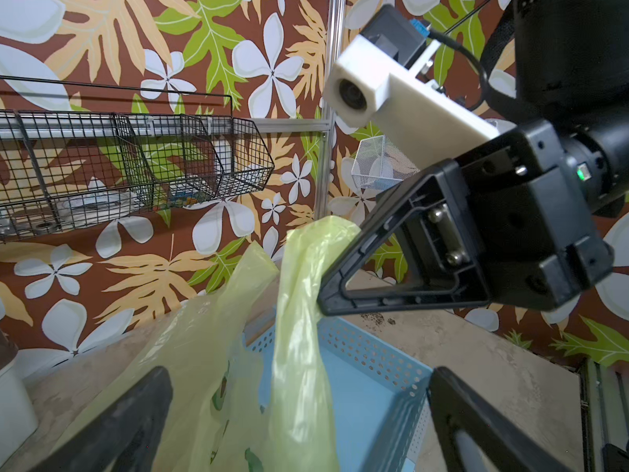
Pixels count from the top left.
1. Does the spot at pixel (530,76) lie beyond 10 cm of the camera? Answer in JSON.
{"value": true}
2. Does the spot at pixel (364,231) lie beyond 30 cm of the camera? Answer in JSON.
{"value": false}
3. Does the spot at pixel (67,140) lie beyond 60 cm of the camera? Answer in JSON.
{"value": false}
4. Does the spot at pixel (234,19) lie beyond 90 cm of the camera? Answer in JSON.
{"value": false}
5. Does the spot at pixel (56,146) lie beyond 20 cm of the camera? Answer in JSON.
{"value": true}
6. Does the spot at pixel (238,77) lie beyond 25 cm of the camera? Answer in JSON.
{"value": true}
